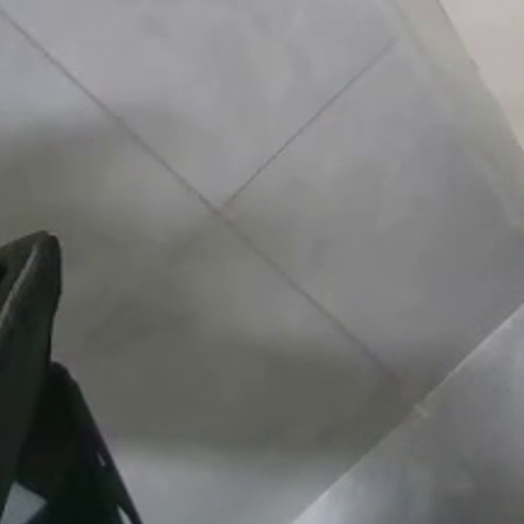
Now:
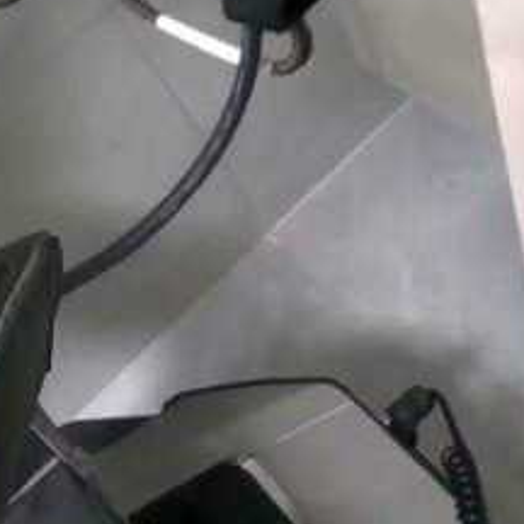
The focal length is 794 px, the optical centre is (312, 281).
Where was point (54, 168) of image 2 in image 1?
[167, 356]
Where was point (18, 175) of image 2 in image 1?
[128, 365]
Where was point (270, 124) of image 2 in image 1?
[412, 295]
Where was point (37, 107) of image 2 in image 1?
[144, 302]
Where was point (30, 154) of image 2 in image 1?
[140, 344]
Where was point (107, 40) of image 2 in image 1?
[215, 233]
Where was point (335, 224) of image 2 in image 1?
[489, 400]
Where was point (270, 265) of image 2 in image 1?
[415, 439]
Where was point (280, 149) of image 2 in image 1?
[425, 318]
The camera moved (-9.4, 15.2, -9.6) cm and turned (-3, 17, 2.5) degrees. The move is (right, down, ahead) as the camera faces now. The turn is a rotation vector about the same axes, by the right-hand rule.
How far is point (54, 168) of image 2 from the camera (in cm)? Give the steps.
Same point in image 1: (167, 356)
Lens distortion: small
Corrected for the turn = (167, 356) rotated by (3, -17, -2.5) degrees = (-94, 332)
Parallax in y = 332 − 168 = 164 px
Pixels from centre = 332 − 281 = 51 px
Depth = (focal length × move down − pixels from centre × move ahead) ÷ parallax = (794 × 15.2 − 51 × (-9.6)) ÷ 164 = (12068.8 − (-489.6)) ÷ 164 = 12558.4 ÷ 164 = 76.6 cm
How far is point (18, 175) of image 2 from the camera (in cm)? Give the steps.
Same point in image 1: (128, 365)
Lens distortion: small
Corrected for the turn = (128, 365) rotated by (3, -17, -2.5) degrees = (-142, 345)
Parallax in y = 345 − 175 = 170 px
Pixels from centre = 345 − 281 = 64 px
Depth = (focal length × move down − pixels from centre × move ahead) ÷ parallax = (794 × 15.2 − 64 × (-9.6)) ÷ 170 = (12068.8 − (-614.4)) ÷ 170 = 12683.2 ÷ 170 = 74.6 cm
